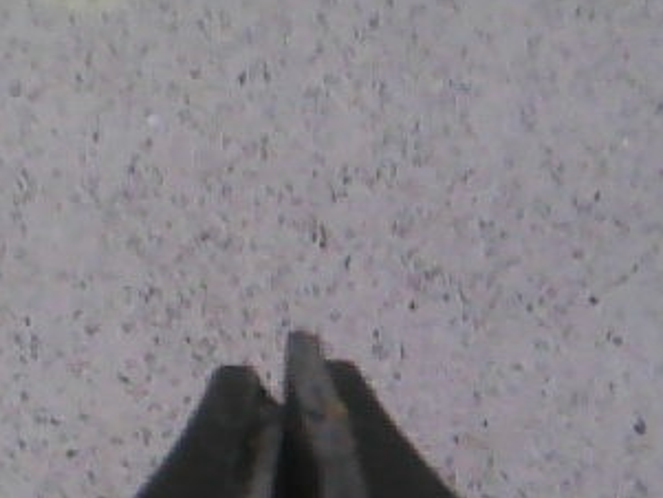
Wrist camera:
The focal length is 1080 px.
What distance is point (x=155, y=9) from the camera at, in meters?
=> Around 0.34m.
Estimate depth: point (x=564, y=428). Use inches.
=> Around 9in.
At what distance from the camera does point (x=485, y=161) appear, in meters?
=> Around 0.29m.
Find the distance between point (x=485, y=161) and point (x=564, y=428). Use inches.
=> Around 3in.
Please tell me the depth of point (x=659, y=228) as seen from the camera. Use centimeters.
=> Around 27cm.
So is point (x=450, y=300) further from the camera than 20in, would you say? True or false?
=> False.
